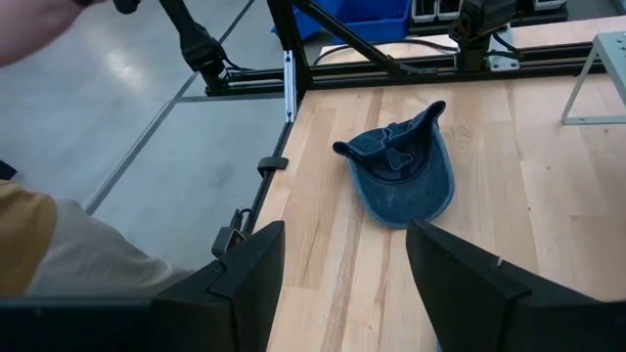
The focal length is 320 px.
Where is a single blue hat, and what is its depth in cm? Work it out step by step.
Position in the image: (401, 160)
Opposite edges: (358, 191), (448, 154)
Size in the image = sqrt((448 - 358)^2 + (191 - 154)^2) = 97 px
True size: about 14.7 cm
Depth = focal length * true size / size in the image = 320 * 14.7 / 97 = 48.5 cm
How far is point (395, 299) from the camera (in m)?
0.42
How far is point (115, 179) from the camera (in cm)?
218.7
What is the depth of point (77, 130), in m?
2.73
